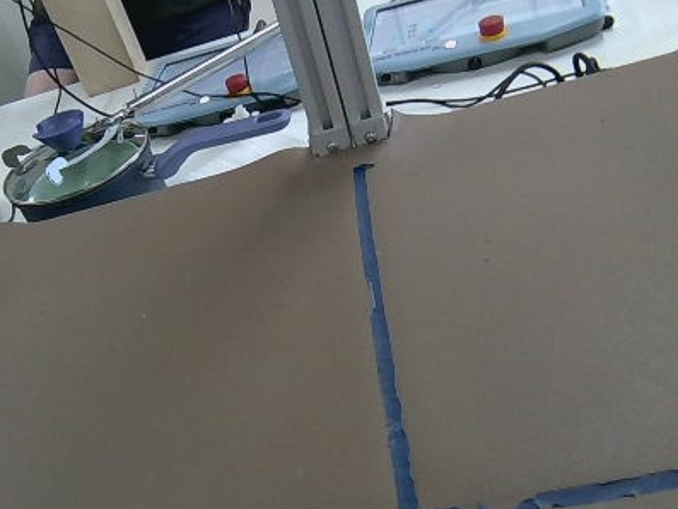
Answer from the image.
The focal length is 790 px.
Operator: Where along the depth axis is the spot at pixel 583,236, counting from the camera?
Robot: ~51.6 cm
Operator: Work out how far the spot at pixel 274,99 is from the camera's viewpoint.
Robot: ~100.9 cm
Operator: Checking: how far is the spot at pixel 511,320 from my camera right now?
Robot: ~47.0 cm
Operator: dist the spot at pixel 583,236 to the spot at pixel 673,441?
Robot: ~16.9 cm
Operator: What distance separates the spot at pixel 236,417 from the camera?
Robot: ~46.0 cm
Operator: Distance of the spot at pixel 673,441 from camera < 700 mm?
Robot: Yes
